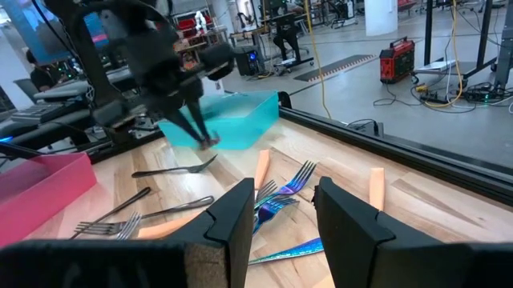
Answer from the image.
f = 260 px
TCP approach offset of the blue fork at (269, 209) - 7.2in
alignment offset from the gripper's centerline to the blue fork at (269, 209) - right by 0.1in, then down by 5.2in
